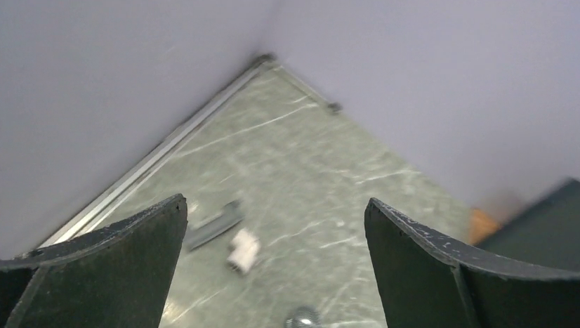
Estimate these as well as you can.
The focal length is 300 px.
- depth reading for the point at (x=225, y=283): 46.0 cm
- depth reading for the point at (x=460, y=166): 70.5 cm
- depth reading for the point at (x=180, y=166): 52.4 cm
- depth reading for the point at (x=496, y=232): 55.2 cm
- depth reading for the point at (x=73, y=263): 6.9 cm
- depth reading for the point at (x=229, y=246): 48.9 cm
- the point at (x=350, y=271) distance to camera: 55.0 cm
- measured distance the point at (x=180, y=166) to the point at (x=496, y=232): 58.2 cm
